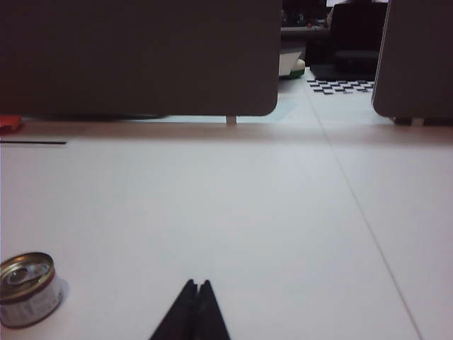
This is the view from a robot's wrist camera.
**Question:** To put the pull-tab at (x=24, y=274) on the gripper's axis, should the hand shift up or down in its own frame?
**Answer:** down

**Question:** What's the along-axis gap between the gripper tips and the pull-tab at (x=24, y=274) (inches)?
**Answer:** 5

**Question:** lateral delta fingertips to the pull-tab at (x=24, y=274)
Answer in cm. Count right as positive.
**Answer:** -18

